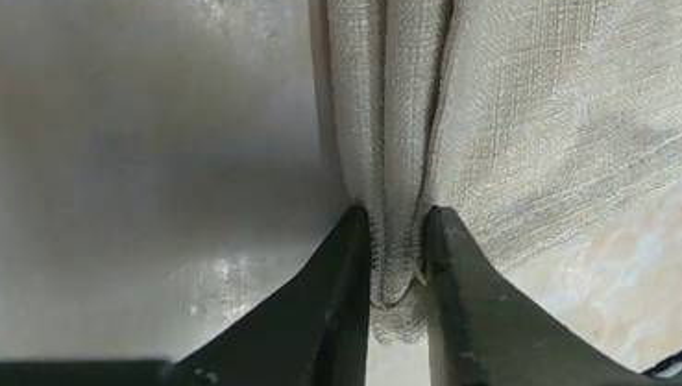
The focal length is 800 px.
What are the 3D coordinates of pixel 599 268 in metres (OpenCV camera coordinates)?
(0.070, 0.020, 0.213)

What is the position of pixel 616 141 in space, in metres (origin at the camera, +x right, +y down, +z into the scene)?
(0.064, -0.012, 0.181)

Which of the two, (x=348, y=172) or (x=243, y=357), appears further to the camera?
(x=348, y=172)

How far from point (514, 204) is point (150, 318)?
0.078 metres

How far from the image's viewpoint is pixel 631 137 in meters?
0.183

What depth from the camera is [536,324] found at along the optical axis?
0.300 ft

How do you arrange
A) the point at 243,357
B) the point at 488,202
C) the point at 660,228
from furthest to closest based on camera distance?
the point at 660,228, the point at 488,202, the point at 243,357

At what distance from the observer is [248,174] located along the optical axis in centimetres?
13.4

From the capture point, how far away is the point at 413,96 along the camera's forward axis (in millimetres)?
136

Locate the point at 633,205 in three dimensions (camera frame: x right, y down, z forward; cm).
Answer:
(7.3, 0.3, 19.5)

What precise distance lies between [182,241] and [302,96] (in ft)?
0.101

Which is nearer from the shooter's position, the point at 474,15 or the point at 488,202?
the point at 474,15

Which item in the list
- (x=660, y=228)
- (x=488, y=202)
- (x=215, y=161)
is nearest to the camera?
(x=215, y=161)

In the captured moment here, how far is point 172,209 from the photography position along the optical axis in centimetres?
13.0

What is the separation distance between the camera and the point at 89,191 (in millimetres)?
120

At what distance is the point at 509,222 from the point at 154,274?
7.8 cm

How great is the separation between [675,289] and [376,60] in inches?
6.21

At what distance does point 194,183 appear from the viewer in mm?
129

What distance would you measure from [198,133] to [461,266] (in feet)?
0.148

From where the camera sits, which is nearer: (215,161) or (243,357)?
(243,357)

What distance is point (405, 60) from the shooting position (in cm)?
13.2

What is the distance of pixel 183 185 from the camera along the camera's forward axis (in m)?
0.129

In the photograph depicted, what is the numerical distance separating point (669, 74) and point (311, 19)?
98mm
